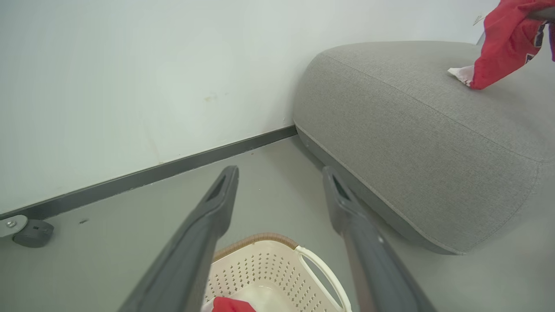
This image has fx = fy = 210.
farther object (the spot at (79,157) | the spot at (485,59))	spot at (79,157)
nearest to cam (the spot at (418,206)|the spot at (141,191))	spot at (418,206)
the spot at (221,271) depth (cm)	32
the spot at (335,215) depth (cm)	10
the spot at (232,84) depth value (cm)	53
